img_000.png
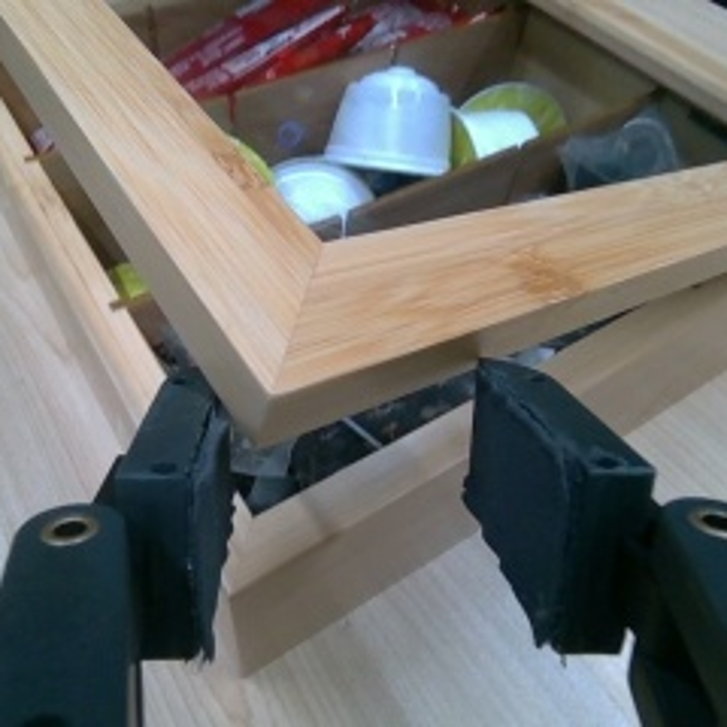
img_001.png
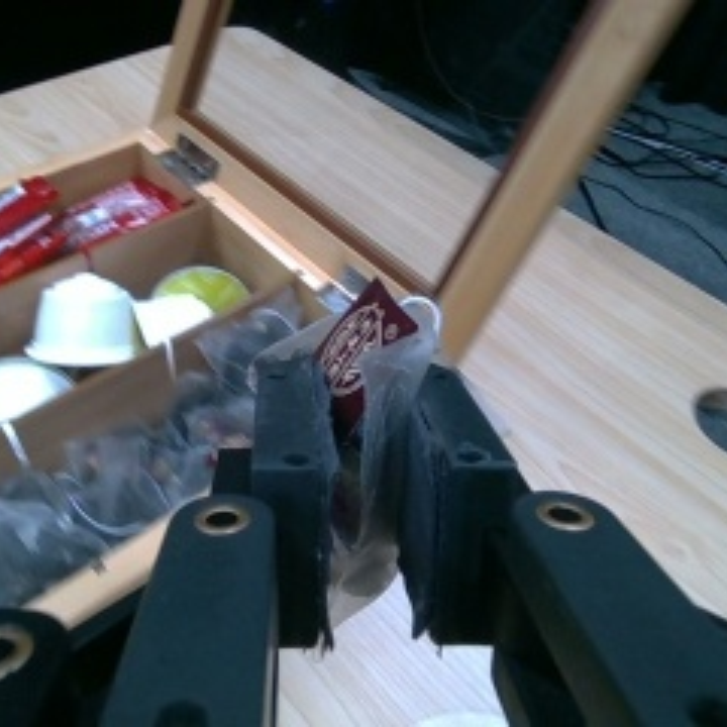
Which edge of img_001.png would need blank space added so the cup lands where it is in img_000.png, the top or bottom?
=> bottom
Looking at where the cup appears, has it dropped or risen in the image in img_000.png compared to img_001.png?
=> risen
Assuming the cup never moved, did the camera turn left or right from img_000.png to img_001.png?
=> right
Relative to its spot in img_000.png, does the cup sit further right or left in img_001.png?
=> left
